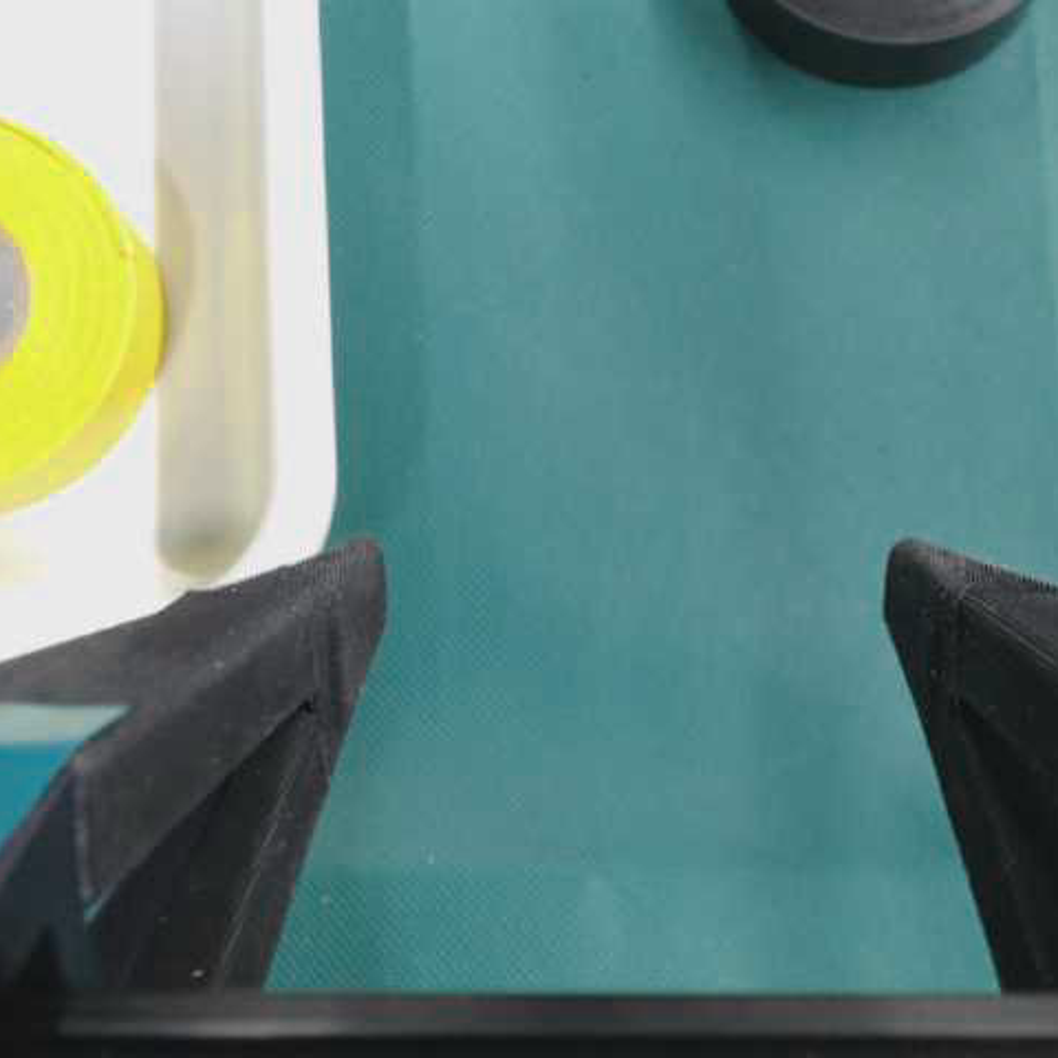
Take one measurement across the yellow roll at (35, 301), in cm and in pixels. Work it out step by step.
True span ≈ 6.8 cm
Edge pixels: (35, 135), (35, 499)
Span in the image = 499 - 135 = 364 px
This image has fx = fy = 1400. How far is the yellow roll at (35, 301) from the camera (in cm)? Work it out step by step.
Distance from the camera = focal length * true span / span in the image = 1400 * 6.8 / 364 = 26.2 cm
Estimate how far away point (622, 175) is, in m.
0.280
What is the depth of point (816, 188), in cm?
27.9
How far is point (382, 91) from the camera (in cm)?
28.3
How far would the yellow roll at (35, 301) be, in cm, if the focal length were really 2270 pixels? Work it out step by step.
Distance from the camera = focal length * true span / span in the image = 2270 * 6.8 / 364 = 42.4 cm
